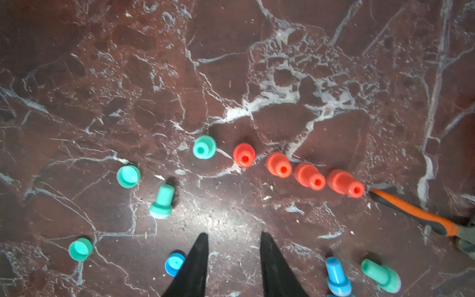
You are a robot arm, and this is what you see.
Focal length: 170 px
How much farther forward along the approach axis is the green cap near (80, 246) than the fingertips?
3.2 inches
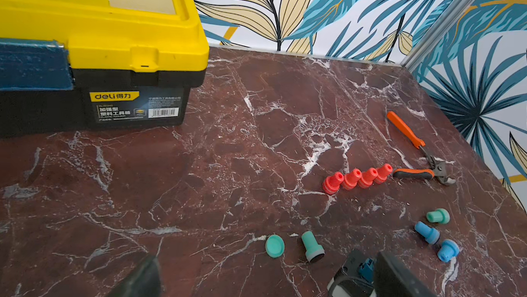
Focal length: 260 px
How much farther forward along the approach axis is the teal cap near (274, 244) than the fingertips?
7.3 inches
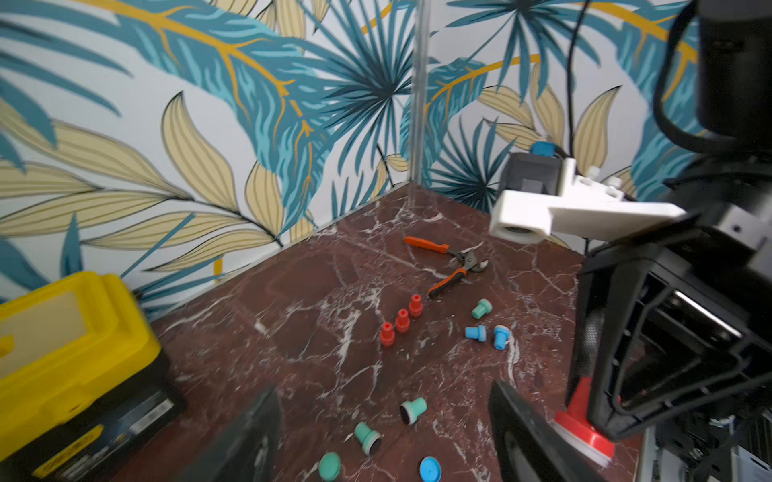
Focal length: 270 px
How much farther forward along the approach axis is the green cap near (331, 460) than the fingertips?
5.1 inches
